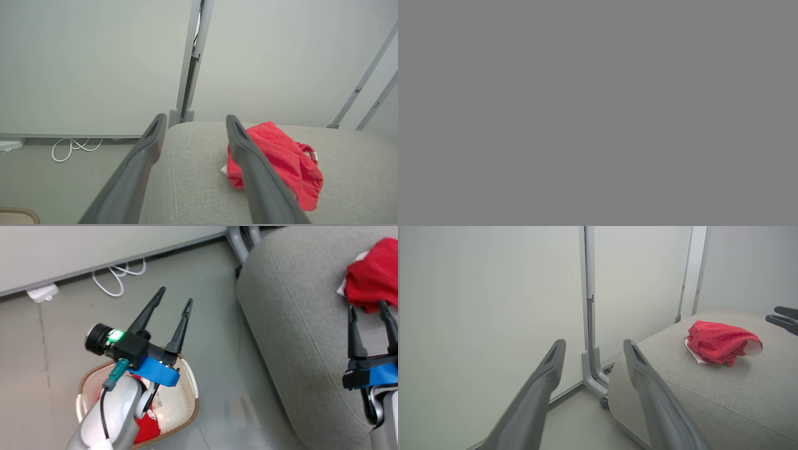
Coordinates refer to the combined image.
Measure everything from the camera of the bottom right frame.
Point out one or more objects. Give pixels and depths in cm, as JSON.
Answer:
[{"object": "light-grey seat", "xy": [711, 394], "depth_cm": 32.6}]

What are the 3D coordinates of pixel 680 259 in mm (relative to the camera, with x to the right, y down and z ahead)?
(685, -625, 1267)

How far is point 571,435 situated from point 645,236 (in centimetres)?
106.7

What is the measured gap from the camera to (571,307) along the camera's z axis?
25.20 inches

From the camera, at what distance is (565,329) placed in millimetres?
643

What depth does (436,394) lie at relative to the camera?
1.291ft

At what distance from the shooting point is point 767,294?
101.4 cm

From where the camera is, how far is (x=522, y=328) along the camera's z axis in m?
0.52

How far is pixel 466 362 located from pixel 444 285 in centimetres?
21.7

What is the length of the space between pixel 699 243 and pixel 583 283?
1.30 metres

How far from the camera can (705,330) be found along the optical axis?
39.2 centimetres

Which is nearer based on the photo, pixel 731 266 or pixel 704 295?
pixel 731 266

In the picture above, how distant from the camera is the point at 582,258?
2.028 ft

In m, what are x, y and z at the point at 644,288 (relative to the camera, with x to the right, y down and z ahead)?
(0.295, -0.294, 0.996)

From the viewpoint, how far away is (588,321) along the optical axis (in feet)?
2.42

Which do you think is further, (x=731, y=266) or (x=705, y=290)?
(x=705, y=290)

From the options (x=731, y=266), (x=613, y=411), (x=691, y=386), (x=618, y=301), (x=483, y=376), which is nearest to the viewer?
(x=691, y=386)

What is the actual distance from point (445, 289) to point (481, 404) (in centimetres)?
36.4
